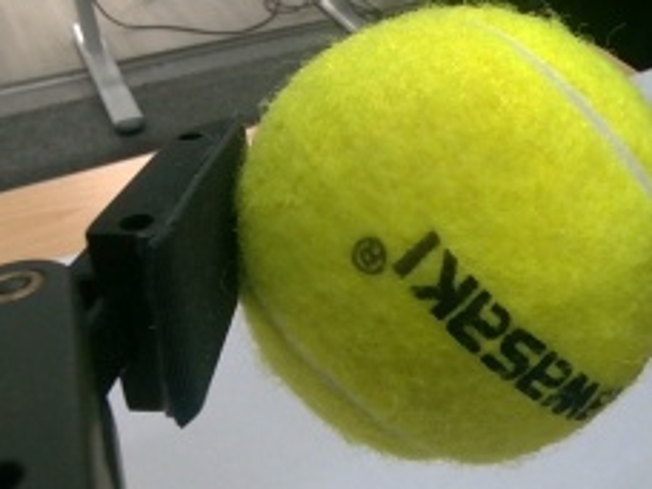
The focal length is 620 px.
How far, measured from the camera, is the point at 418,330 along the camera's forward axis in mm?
80

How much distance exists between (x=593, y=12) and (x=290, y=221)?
5.288ft

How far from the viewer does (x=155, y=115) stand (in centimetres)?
164.7

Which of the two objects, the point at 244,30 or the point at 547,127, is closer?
the point at 547,127

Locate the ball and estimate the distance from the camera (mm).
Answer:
(464,230), 75 mm

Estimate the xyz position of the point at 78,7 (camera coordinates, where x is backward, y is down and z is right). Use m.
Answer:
(-1.670, -0.615, -0.631)

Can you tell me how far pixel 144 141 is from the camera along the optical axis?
1.571 meters

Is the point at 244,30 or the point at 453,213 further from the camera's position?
the point at 244,30

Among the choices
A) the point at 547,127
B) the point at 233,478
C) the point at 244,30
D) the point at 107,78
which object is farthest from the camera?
the point at 244,30

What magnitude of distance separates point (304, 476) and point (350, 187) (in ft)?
0.809

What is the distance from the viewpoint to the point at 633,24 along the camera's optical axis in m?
1.347

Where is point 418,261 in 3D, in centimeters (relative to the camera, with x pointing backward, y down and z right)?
(-7.7, 0.2, 1.2)

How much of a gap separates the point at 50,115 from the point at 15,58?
0.308 m

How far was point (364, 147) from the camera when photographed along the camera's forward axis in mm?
79

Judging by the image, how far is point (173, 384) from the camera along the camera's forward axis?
8.4 cm

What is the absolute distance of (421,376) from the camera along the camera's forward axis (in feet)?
0.272

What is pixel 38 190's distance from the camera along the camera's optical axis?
0.466 metres
